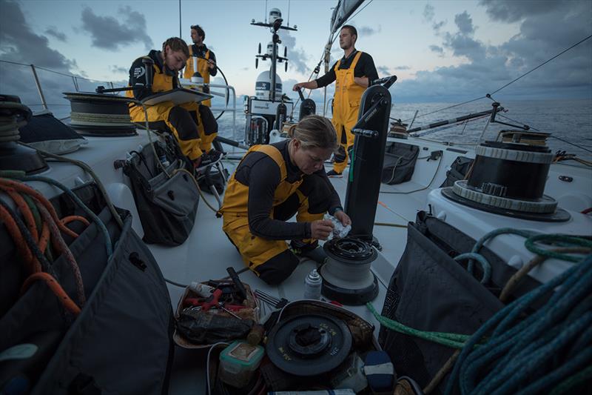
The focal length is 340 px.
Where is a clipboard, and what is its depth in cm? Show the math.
Position in the image: (177, 97)
Edges: (142, 100), (213, 96)
Apparent size = √((213 − 142)² + (100 − 96)²) = 71 px
True size ≈ 49.9 cm
Depth = focal length × true size / apparent size = 340 × 49.9 / 71 = 239.0 cm
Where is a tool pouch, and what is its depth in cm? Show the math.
Position in the image: (163, 193)
Edges: (154, 143), (174, 244)
Apparent size = √((174 − 154)² + (244 − 143)²) = 103 px
True size ≈ 54.8 cm
Depth = focal length × true size / apparent size = 340 × 54.8 / 103 = 180.9 cm
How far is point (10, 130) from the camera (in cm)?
86.3
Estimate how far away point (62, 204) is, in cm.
89.8
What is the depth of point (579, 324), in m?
0.525
